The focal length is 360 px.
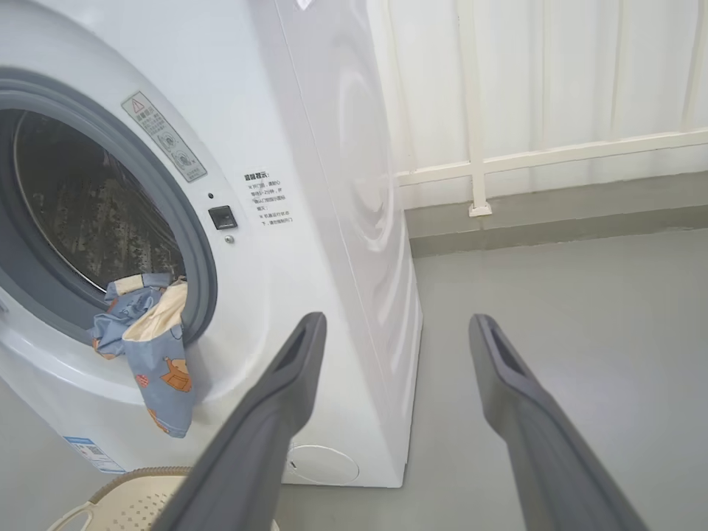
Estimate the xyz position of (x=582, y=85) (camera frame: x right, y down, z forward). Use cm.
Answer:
(66.3, -52.7, 101.5)

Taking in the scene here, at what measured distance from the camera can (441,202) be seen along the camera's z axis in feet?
4.32

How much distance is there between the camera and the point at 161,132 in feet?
1.10

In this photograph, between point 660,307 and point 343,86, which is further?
point 660,307

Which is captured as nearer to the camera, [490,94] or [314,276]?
[314,276]

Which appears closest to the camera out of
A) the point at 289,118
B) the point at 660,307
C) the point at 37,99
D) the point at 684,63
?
the point at 289,118

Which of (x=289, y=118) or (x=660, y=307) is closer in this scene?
(x=289, y=118)

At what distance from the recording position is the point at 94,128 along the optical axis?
34.4 centimetres

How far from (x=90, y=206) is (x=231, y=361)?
0.32 m

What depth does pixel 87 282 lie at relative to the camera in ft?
1.88

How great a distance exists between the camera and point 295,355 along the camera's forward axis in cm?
9.2

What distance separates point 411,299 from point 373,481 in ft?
1.20

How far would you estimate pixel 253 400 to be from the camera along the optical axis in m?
0.08

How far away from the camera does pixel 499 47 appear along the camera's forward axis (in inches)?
40.61

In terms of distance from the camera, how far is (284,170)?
308 millimetres

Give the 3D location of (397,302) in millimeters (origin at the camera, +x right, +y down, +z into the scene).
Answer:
(76, 64, 615)

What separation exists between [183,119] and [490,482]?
602mm

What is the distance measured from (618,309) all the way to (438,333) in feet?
1.35

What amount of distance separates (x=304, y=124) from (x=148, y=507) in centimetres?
60.0

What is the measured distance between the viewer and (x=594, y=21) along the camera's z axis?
3.086ft

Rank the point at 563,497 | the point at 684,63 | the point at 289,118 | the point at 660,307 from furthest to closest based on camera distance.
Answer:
the point at 684,63, the point at 660,307, the point at 289,118, the point at 563,497

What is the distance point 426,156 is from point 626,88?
0.61 meters

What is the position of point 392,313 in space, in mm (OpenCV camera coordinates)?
(62, 78, 573)
